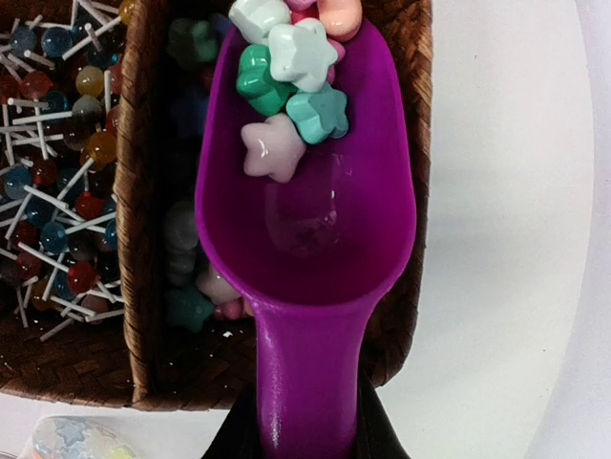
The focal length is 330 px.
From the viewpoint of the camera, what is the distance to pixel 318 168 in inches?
4.34

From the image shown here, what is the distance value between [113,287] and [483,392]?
0.310 metres

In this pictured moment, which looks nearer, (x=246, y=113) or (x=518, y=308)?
(x=246, y=113)

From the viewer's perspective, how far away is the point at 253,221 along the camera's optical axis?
0.097 m

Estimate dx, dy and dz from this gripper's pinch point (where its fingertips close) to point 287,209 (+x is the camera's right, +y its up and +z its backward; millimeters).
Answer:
(-3, 59, -15)

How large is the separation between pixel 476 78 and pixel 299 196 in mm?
177

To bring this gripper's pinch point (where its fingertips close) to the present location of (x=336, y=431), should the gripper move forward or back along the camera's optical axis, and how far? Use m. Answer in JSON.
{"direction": "back", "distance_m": 0.032}

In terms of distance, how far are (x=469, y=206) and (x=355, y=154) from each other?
140 mm

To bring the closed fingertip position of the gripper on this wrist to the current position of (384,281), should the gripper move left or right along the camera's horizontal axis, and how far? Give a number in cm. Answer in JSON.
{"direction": "right", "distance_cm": 1.9}

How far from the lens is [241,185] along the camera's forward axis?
0.095 metres

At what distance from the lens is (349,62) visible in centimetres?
10.5

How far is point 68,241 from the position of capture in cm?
12.4

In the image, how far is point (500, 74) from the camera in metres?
0.196

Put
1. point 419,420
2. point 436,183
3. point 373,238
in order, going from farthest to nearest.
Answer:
1. point 419,420
2. point 436,183
3. point 373,238

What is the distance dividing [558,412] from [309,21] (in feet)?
1.714

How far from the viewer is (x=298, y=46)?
0.279ft

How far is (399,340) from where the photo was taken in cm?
10.7

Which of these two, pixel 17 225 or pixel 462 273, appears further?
pixel 462 273

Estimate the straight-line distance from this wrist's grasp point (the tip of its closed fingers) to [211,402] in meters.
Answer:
0.028

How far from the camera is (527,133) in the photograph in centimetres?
21.1

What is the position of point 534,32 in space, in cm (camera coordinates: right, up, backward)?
(20.8, 17.4, -20.1)

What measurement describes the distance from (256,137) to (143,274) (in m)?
0.055

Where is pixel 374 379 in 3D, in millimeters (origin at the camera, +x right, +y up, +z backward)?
(27, -52, -106)

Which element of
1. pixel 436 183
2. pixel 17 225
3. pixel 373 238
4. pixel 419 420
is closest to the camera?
pixel 373 238

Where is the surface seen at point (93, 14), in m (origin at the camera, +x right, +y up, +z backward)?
(-0.090, 0.094, -0.102)

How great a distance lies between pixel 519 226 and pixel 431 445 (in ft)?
0.692
